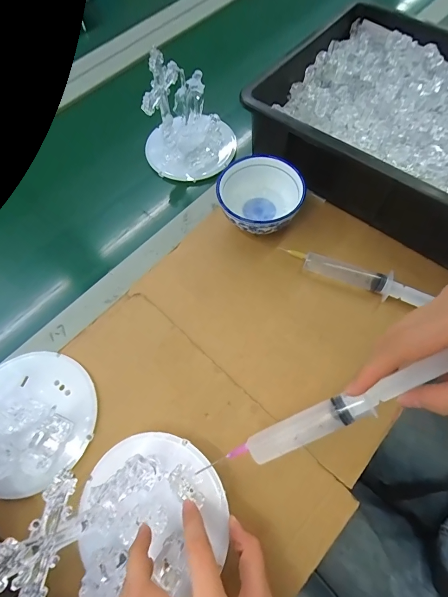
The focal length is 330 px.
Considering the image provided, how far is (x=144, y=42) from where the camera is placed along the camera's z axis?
45.15 inches

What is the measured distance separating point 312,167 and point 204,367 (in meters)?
0.27

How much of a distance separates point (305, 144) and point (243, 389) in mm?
278

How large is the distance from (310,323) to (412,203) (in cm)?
16.1

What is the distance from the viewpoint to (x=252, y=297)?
37.5 centimetres

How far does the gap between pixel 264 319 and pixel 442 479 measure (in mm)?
295

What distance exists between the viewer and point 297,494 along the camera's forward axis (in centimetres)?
29.3

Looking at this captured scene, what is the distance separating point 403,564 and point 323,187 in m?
0.43

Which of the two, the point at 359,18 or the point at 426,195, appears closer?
the point at 426,195

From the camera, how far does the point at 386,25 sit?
18.78 inches

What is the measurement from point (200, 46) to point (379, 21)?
76.7 centimetres

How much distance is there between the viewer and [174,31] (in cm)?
106.6

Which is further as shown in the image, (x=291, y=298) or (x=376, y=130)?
(x=376, y=130)

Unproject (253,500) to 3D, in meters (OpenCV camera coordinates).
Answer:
(0.026, 0.179, 0.292)

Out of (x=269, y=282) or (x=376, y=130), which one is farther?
(x=376, y=130)

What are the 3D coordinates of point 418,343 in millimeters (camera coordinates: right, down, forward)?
(117, 27, 198)

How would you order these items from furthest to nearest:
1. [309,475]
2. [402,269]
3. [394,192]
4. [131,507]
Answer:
[402,269]
[394,192]
[309,475]
[131,507]

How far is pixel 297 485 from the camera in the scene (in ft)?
0.97

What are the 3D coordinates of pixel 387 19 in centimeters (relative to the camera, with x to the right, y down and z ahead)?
(23.2, -39.9, 47.1)

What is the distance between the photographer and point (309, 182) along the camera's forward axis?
424 mm

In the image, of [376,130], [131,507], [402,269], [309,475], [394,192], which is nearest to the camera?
[131,507]

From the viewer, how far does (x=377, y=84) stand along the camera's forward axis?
1.555ft

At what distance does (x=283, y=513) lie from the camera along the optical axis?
11.31 inches
